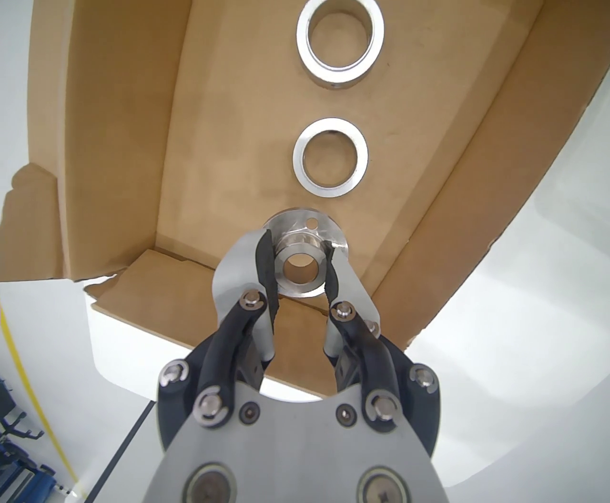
Taking depth into account, pixel (259, 100) and pixel (140, 256) are sixteen centimetres apart.
The scene depth at pixel (140, 256) is nineteen centimetres.
The distance from pixel (112, 232) to pixel (543, 252) is thirty-four centimetres.
In camera coordinates, pixel (246, 163) has a depth of seventeen centimetres.
The range from the camera to pixel (259, 100) is fifteen centimetres.
Between pixel (246, 163) and pixel (296, 152), the distance is four centimetres.
Seen from the camera, pixel (543, 252) lies at a depth of seventeen centimetres.
